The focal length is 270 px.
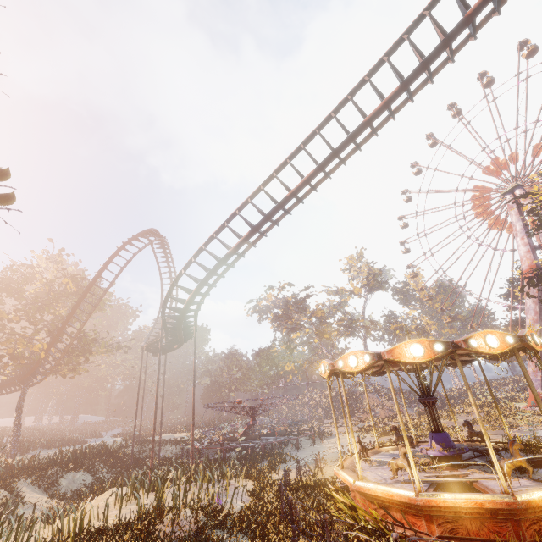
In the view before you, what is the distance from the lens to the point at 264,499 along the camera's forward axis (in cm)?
1232

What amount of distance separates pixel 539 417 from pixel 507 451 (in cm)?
2379

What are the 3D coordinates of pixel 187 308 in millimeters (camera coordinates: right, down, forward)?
(-4992, 2255, 16219)

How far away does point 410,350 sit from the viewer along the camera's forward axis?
8.02 metres

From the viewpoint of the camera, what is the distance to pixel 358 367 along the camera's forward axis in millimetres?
8938

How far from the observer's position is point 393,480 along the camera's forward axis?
28.2ft

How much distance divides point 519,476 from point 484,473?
895mm

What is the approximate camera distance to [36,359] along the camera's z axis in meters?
25.7

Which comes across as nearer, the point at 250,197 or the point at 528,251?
the point at 250,197

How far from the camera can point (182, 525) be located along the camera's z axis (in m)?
8.42

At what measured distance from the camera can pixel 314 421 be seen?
154 feet

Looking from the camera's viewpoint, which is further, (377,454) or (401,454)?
(377,454)

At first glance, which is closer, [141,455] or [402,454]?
[402,454]

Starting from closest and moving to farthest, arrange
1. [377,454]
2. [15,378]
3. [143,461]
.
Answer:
1. [377,454]
2. [143,461]
3. [15,378]

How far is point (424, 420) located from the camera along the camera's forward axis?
30844 mm

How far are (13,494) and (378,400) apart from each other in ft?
161

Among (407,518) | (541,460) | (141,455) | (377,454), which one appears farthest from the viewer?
(141,455)

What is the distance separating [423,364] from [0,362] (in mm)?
32734

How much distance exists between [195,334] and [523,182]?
4730 centimetres

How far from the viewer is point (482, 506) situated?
6336 mm

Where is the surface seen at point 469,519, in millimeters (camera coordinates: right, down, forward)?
(4875, 6101, 6652)

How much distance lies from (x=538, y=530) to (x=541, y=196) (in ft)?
91.0

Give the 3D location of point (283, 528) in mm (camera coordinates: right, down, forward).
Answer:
(433, 9062, 9555)
